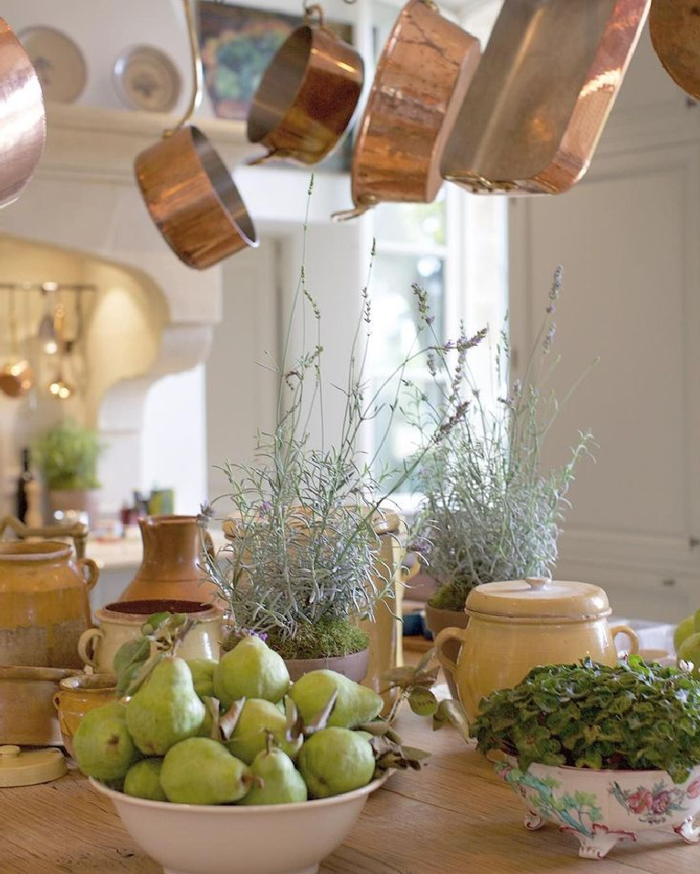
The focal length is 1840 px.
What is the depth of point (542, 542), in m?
2.489
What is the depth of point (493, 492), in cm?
250.3
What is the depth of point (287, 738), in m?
1.852
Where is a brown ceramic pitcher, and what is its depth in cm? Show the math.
Location: (170, 562)
Opposite edges: (169, 515), (172, 598)
Size in pixels = √((172 − 169)² + (598 − 515)²) = 83 px
Physical size ≈ 11.1 cm
Distance = focal length × physical size / size in pixels = 1840 × 11.1 / 83 = 246.1 cm
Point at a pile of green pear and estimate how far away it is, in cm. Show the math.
Location: (235, 733)
Opposite edges: (74, 739), (383, 728)
Size in pixels = √((383 − 74)² + (739 − 728)²) = 309 px
Physical size ≈ 31.2 cm
Distance = focal length × physical size / size in pixels = 1840 × 31.2 / 309 = 185.8 cm
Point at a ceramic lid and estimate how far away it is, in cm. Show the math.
Location: (538, 598)
Opposite edges: (467, 598), (606, 600)
Size in pixels = √((606 − 467)² + (600 − 598)²) = 139 px
Physical size ≈ 16.3 cm
Distance = focal length × physical size / size in pixels = 1840 × 16.3 / 139 = 215.8 cm
